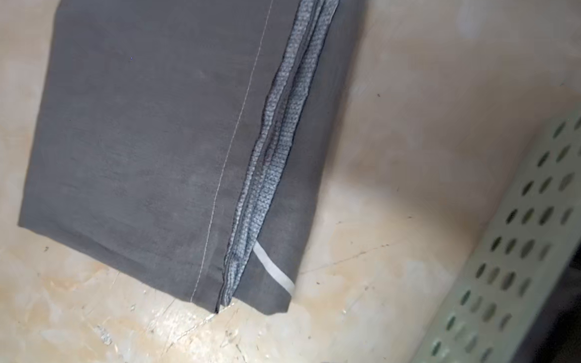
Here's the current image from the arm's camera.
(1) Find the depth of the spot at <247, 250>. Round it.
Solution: ~21 cm
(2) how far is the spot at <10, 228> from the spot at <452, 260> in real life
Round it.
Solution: ~33 cm
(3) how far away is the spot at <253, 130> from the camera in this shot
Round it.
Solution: ~22 cm
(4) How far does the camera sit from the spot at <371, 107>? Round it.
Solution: ~23 cm
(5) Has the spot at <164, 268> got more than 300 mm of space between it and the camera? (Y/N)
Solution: N
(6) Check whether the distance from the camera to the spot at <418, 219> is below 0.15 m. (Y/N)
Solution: N
